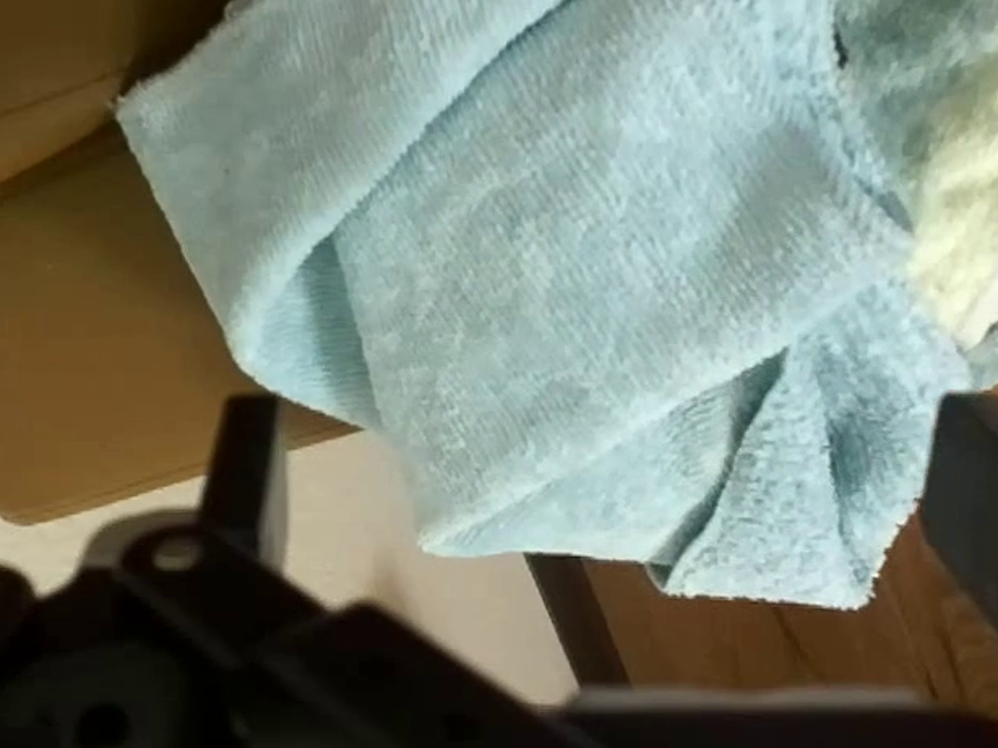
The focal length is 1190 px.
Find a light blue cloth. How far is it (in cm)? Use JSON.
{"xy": [503, 151], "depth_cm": 23.0}
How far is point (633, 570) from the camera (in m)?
1.132
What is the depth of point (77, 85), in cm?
26.0
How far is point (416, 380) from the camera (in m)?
0.252
